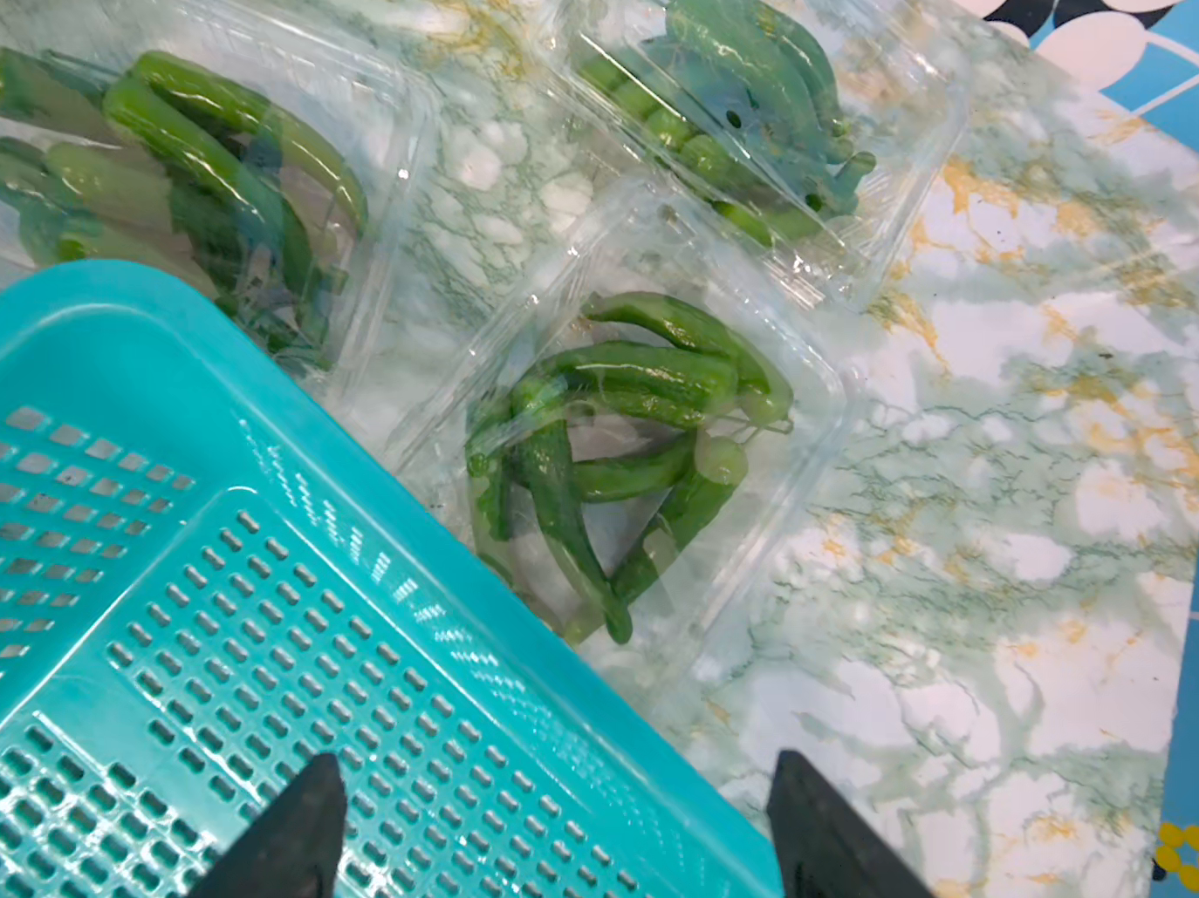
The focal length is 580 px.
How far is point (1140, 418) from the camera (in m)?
0.351
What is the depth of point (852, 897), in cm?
7.0
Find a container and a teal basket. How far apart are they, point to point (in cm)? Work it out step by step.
Container: pixel (651, 240), depth ~ 29.6 cm
Teal basket: pixel (75, 563), depth ~ 19.6 cm
Offset in the image plane ~ 25.1 cm
Depth offset = 29.6 - 19.6 = 10.0 cm
Distance = sqrt(offset in the image plane**2 + depth offset**2) = sqrt(25.1**2 + 10.0**2) = 27.0 cm
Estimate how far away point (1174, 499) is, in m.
0.348
